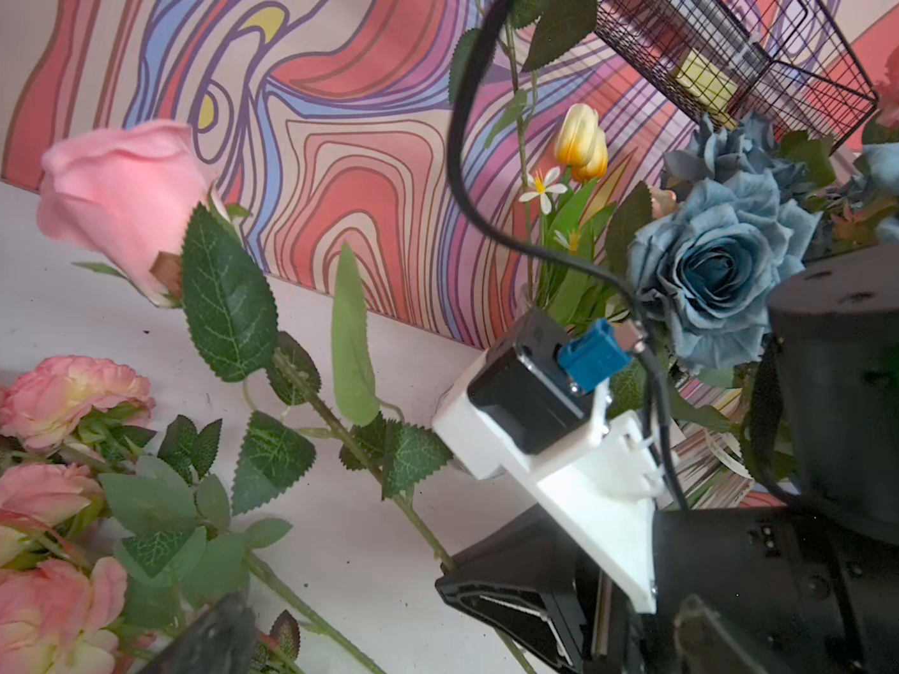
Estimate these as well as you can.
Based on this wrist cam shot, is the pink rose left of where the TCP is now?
yes
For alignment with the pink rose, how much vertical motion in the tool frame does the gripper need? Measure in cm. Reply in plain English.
It's 7.5 cm up.
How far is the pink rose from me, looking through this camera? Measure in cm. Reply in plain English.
The depth is 14.1 cm.
